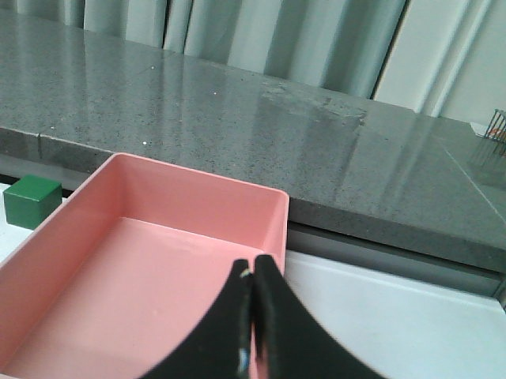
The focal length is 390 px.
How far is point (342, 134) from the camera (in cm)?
80.6
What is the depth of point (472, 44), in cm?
101.5
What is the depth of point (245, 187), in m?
0.52
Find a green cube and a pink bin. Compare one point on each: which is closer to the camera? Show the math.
Green cube: pixel (34, 197), depth: about 49.3 cm
Pink bin: pixel (97, 290), depth: about 44.1 cm
Depths: 44.1 < 49.3
Closer: pink bin
